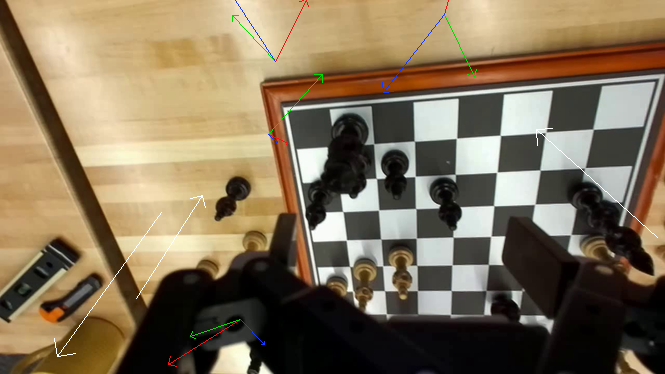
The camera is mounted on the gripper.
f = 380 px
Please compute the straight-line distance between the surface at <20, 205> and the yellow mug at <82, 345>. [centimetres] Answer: roughly 22cm
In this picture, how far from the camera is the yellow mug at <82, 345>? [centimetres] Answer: roughly 57cm
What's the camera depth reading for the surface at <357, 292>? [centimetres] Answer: roughly 41cm
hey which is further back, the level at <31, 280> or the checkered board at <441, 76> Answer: the level
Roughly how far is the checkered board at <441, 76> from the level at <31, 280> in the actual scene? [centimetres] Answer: roughly 63cm
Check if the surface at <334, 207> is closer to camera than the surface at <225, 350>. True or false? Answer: true
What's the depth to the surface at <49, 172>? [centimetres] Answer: roughly 48cm
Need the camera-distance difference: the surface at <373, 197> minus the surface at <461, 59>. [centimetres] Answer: roughly 6cm
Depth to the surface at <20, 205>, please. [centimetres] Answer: roughly 51cm
